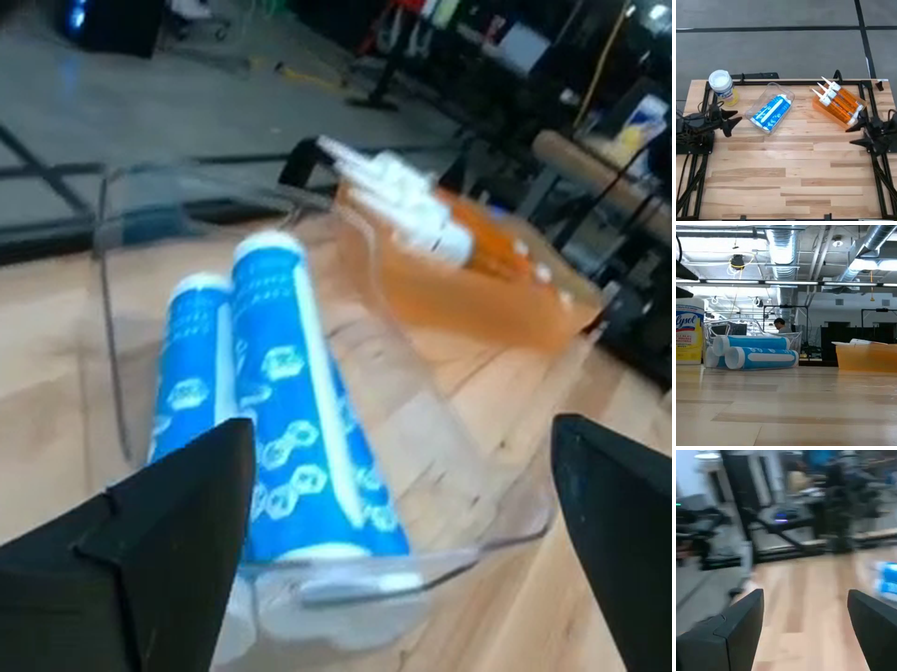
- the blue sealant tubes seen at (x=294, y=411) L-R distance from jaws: 3.7 centimeters to the left.
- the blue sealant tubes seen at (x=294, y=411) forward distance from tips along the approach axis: 14.8 centimeters.
